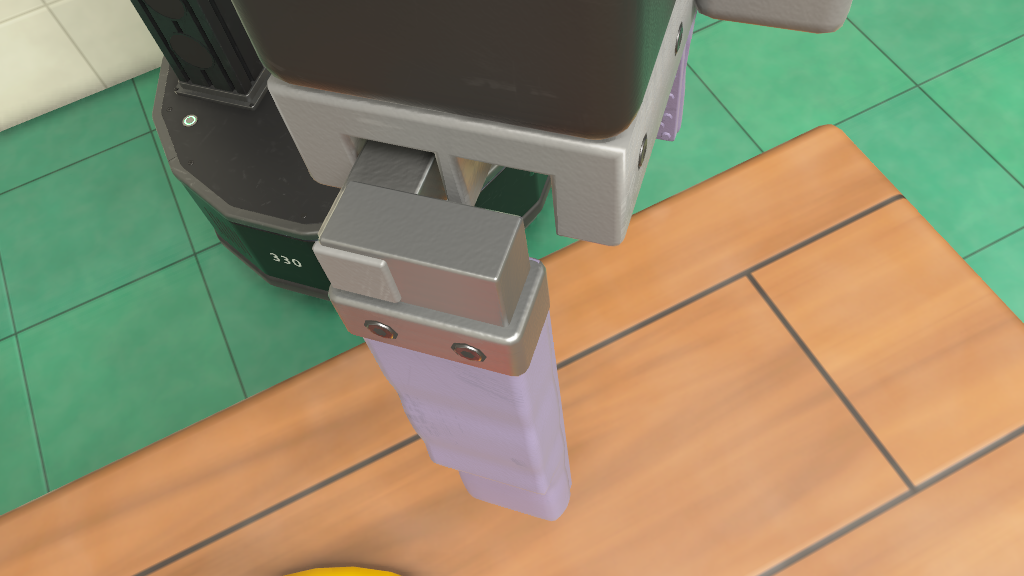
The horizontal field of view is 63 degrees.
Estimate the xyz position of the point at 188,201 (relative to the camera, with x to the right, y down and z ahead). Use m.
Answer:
(-0.552, -0.148, 1.424)

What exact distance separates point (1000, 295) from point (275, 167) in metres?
1.04

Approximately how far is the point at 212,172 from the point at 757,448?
98.5 centimetres

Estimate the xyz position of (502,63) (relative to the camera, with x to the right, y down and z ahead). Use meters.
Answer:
(-0.001, -0.023, 0.086)

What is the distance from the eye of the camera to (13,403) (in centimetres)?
126.3

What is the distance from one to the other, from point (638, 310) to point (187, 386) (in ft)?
3.53

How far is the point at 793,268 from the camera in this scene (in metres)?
0.33

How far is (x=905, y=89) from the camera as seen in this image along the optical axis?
55.37 inches

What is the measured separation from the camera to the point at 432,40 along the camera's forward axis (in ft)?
0.28

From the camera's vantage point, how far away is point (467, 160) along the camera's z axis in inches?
4.28

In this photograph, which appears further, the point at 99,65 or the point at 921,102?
the point at 99,65

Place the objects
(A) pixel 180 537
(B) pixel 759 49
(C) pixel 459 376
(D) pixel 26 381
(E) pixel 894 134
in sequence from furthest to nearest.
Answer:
(B) pixel 759 49 > (E) pixel 894 134 > (D) pixel 26 381 > (A) pixel 180 537 > (C) pixel 459 376

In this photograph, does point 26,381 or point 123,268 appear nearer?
point 26,381

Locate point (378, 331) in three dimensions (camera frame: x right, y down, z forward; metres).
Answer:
(-0.018, 0.006, 0.115)

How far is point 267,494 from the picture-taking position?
0.31m

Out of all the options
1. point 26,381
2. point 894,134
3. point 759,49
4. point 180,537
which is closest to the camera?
point 180,537

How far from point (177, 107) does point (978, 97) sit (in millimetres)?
1267

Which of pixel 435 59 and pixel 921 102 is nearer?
pixel 435 59

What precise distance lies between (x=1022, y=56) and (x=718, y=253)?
4.550 feet

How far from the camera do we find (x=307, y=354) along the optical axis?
1.26 meters

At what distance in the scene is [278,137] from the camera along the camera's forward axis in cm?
114.5

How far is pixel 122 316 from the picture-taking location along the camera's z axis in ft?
4.34

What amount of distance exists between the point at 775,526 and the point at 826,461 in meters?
0.03
